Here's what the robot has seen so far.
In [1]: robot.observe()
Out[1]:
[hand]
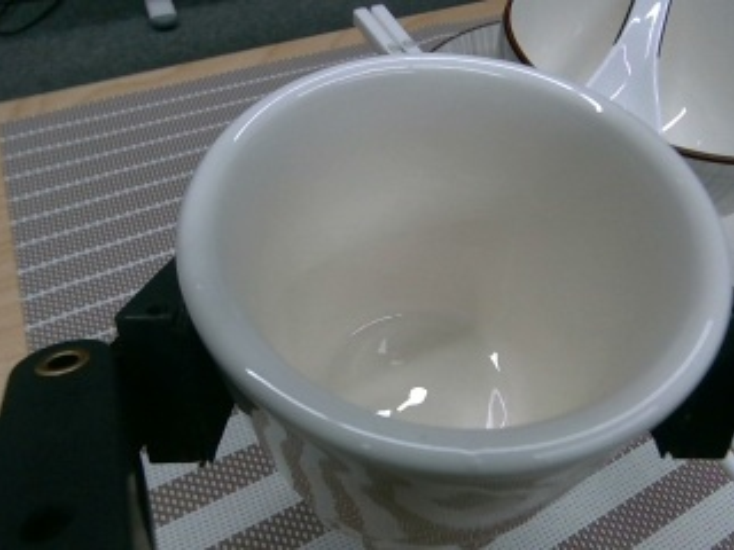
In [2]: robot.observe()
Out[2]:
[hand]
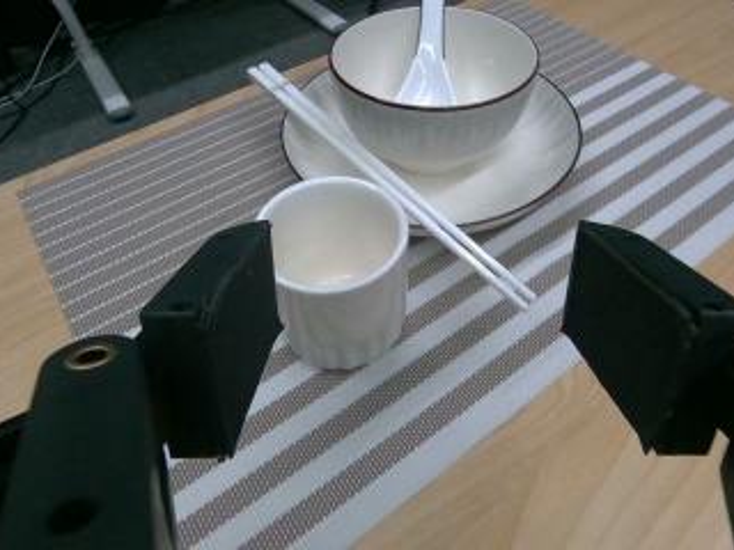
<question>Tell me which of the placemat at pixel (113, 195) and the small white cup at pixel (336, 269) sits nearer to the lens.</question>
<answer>small white cup</answer>
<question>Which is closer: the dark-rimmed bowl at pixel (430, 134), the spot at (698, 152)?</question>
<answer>dark-rimmed bowl at pixel (430, 134)</answer>
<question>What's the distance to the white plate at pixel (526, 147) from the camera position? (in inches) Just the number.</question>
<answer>12.4</answer>
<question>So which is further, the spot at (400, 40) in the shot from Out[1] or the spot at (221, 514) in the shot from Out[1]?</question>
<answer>spot at (400, 40) in the shot from Out[1]</answer>
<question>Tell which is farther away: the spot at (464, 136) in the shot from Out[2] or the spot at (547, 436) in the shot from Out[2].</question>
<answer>spot at (464, 136) in the shot from Out[2]</answer>
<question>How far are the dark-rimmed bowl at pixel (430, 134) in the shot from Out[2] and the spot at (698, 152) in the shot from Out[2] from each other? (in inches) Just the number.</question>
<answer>8.0</answer>
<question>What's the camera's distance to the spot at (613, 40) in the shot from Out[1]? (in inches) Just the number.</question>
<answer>7.8</answer>
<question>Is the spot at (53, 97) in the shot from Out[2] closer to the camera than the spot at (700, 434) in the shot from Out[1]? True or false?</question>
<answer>false</answer>
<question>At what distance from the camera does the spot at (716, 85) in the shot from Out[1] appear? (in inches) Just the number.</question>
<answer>7.4</answer>
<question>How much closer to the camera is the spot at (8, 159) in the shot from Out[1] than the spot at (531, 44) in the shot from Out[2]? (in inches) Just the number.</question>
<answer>1.9</answer>
